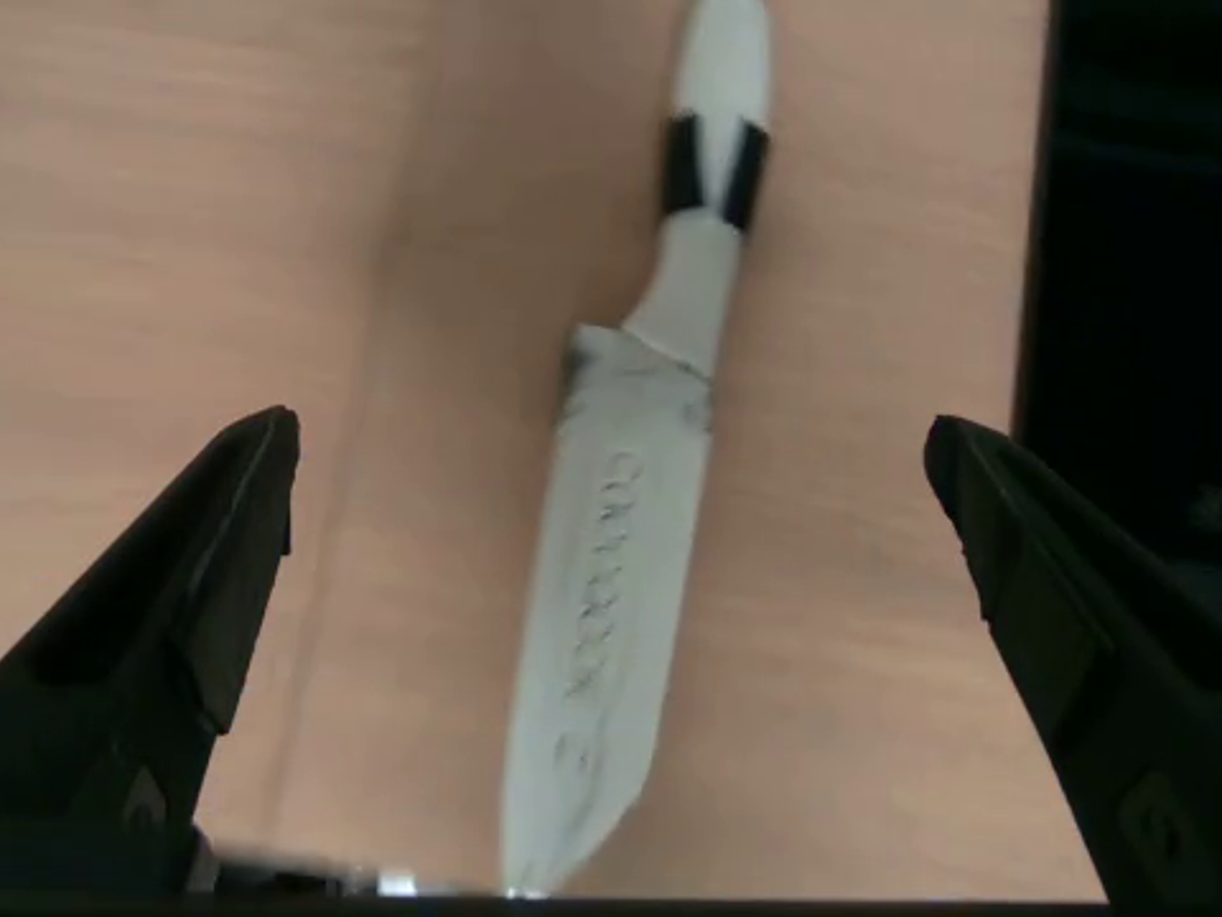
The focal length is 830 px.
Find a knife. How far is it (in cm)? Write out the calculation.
Pixel: (637, 434)
Edges: (559, 431), (707, 459)
Apparent size = sqrt((707 - 559)^2 + (459 - 431)^2) = 151 px
Physical size ≈ 4.4 cm
Depth = focal length * physical size / apparent size = 830 * 4.4 / 151 = 24.2 cm
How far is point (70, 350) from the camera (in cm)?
25.9
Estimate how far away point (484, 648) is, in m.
0.25
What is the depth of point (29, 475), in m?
0.25
